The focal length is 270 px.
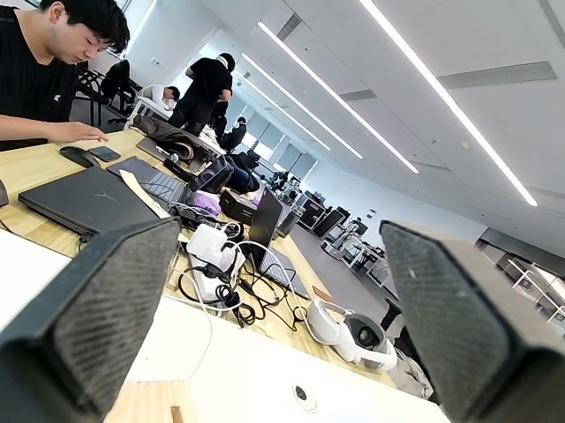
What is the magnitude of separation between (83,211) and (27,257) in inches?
6.83

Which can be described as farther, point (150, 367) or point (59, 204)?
point (59, 204)

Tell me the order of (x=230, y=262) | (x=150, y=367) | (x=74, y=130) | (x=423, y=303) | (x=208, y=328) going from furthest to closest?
(x=74, y=130), (x=230, y=262), (x=208, y=328), (x=150, y=367), (x=423, y=303)

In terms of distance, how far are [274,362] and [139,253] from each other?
0.538 metres

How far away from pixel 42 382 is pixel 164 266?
4.3cm

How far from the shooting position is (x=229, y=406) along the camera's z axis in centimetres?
38.7

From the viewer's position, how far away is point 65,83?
0.905 metres

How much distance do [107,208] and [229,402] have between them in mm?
475

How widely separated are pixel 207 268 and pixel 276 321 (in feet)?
0.767

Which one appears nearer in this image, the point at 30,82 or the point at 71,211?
the point at 71,211

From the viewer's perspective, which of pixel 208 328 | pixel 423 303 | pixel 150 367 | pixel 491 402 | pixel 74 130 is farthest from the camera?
pixel 74 130

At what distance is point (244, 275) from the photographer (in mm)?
802

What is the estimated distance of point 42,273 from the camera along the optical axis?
378 mm

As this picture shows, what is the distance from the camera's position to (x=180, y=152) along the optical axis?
1.582 m

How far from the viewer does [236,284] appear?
0.651m

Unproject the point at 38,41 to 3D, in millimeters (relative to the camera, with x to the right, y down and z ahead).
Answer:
(-695, -506, 747)

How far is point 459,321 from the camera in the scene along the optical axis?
0.058 metres

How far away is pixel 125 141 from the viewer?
1.238 meters

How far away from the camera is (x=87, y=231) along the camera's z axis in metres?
0.501

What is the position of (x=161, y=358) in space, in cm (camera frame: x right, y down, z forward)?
(-17.0, 20.2, 38.5)

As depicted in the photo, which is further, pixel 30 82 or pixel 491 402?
pixel 30 82

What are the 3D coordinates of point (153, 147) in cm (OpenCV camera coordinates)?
(-67.9, -37.5, 143.3)

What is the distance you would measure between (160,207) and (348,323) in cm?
68.5
